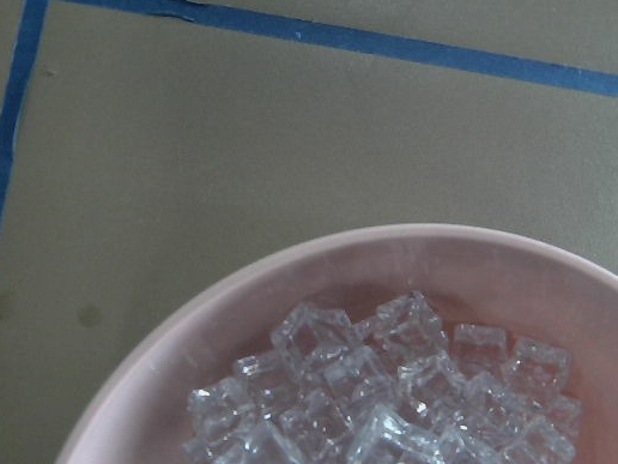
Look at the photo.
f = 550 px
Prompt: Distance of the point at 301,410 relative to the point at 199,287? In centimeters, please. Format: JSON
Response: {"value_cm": 7.5}

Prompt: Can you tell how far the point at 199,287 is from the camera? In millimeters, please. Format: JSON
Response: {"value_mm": 237}

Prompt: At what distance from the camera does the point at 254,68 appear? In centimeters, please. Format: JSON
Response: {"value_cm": 24.7}

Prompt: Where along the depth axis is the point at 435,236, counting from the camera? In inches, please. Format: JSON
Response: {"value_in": 5.7}

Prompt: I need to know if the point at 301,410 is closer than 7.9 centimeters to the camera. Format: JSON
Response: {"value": false}

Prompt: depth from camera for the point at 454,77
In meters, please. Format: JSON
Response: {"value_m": 0.247}

